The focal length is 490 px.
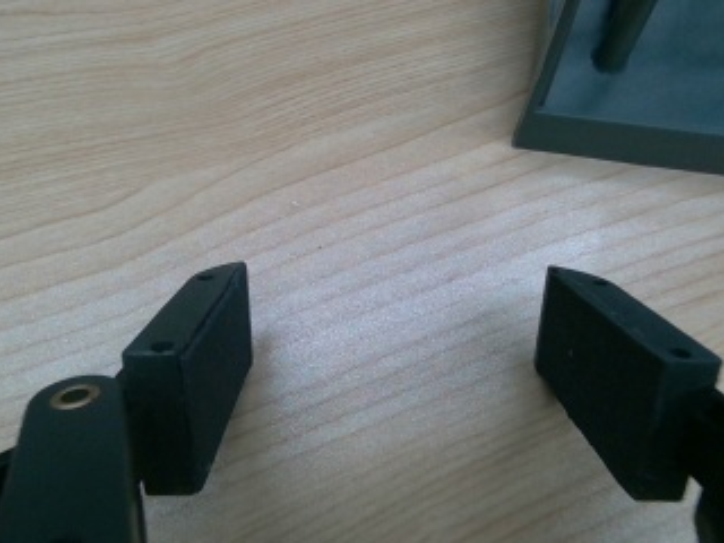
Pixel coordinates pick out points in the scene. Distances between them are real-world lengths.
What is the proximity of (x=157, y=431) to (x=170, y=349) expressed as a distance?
0.011 meters

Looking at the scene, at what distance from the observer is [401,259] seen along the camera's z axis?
120 millimetres

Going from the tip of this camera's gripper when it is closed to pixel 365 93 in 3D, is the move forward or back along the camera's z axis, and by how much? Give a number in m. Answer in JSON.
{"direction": "forward", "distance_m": 0.036}

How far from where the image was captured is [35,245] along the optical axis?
11.7cm

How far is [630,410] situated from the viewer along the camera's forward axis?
0.064 metres

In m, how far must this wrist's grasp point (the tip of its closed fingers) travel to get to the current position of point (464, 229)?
0.029

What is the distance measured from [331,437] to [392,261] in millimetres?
44

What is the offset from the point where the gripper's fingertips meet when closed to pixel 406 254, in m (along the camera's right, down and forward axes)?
(0.004, -0.011, 0.008)

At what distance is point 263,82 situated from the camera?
15.0 centimetres

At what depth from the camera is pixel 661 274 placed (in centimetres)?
12.1

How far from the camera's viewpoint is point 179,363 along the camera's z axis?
64 millimetres

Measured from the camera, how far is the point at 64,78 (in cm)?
14.7

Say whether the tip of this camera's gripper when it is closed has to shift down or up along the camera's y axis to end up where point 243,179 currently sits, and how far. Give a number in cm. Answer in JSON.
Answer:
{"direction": "up", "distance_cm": 3.1}

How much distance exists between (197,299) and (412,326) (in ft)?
0.169

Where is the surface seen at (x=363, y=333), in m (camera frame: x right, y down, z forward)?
(0.000, 0.014, 0.110)

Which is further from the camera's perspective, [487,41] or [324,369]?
[487,41]

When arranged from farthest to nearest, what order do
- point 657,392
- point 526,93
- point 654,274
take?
point 526,93 → point 654,274 → point 657,392

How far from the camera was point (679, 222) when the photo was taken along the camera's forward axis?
13.0 centimetres

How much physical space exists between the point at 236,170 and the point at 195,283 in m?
0.057

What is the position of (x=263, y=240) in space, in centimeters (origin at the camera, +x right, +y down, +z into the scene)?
(-2.5, -0.8, 12.1)

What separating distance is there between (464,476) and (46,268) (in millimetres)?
106

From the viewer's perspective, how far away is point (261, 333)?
0.109 m

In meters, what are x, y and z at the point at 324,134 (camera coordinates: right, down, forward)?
(-0.011, -0.039, 0.140)

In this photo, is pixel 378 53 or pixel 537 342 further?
pixel 378 53

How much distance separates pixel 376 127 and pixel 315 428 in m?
0.086

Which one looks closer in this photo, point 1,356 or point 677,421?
point 677,421

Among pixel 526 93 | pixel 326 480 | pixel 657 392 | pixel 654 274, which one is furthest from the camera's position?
pixel 526 93
